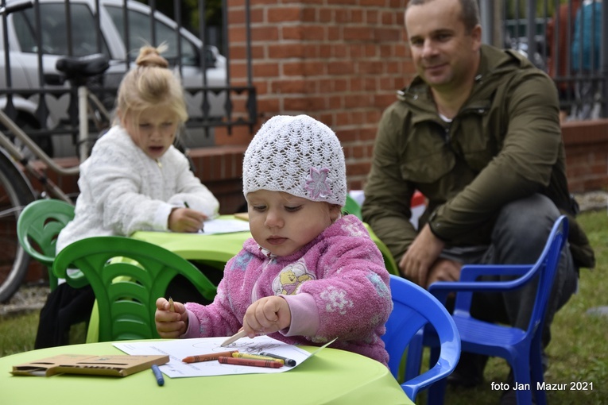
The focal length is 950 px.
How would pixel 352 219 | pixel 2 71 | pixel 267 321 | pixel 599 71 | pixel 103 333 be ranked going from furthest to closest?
pixel 599 71, pixel 2 71, pixel 103 333, pixel 352 219, pixel 267 321

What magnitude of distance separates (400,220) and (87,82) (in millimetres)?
2249

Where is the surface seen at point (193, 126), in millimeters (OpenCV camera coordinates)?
(-690, -474, 5934)

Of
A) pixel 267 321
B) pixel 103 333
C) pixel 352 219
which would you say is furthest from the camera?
pixel 103 333

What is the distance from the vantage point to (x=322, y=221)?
2.17 metres

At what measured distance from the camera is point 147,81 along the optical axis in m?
3.57

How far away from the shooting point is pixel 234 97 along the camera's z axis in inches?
253

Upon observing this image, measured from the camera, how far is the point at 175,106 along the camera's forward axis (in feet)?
11.9

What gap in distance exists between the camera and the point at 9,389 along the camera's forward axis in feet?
5.22

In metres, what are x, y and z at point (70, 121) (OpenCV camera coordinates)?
(-1.34, -0.47, 5.45)

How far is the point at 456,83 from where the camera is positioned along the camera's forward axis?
153 inches

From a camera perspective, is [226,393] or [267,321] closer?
[226,393]

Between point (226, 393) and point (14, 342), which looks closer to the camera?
point (226, 393)

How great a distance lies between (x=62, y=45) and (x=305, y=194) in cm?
545

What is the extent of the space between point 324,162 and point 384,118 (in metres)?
2.00

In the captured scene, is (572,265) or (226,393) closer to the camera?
(226,393)

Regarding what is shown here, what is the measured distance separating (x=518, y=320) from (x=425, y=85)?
114 cm

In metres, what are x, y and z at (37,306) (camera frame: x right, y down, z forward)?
(-1.39, 0.54, 4.95)

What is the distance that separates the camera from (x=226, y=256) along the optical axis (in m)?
2.86

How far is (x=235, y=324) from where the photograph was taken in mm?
2283

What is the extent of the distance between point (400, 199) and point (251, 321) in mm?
2288

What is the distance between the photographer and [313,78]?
6168 mm

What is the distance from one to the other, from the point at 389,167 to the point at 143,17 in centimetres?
451
